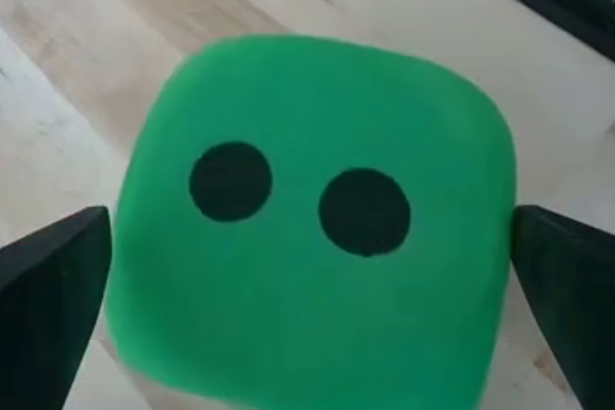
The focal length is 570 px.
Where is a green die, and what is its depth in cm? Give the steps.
Pixel: (318, 200)
Opposite edges: (122, 194), (506, 271)
Span in the image = sqrt((506 - 122)^2 + (271 - 194)^2) = 392 px
Real span: about 7.9 cm
Distance from the camera = focal length * real span / span in the image = 570 * 7.9 / 392 = 11.5 cm
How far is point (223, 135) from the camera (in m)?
0.12
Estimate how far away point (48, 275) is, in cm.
8.1
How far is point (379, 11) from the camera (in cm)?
21.6
